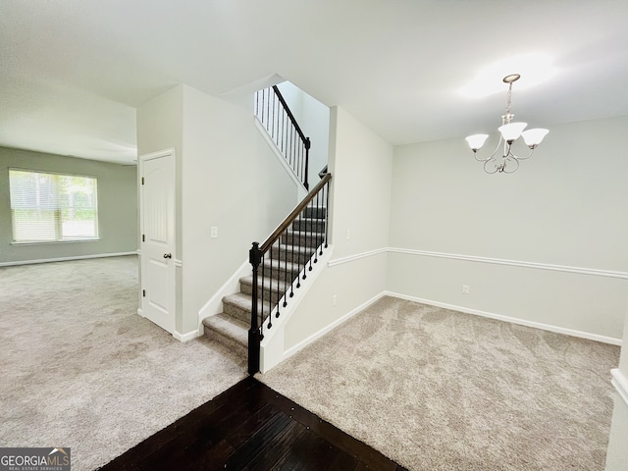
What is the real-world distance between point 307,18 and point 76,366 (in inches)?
128

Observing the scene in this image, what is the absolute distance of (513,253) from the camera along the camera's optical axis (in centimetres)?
340

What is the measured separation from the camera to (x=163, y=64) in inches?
83.1

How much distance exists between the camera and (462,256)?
12.3 ft

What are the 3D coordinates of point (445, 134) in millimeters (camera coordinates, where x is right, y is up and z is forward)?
(1886, 1437, 3609)

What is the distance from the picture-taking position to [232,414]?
174cm

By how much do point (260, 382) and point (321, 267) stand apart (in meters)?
1.20

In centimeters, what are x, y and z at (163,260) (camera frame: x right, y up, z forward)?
(-169, -28, 283)

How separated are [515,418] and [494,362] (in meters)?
0.76

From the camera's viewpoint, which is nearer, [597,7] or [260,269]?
[597,7]

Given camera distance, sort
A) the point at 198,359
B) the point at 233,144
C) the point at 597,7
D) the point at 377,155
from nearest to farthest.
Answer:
the point at 597,7
the point at 198,359
the point at 233,144
the point at 377,155

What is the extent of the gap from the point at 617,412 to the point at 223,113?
3.46m

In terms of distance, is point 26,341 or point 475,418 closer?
point 475,418

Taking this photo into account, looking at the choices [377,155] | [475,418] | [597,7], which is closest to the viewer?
[597,7]

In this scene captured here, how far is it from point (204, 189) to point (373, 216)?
235cm

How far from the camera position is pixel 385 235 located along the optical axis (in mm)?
4270

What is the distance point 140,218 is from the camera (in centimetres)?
316

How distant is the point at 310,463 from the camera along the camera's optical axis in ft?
4.66

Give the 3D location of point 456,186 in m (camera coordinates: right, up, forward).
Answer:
(2.13, 0.72, 3.76)

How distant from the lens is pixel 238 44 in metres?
1.82

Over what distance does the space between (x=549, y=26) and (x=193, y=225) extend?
10.2 ft

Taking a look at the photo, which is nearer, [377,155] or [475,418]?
[475,418]

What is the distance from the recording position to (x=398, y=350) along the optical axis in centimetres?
261
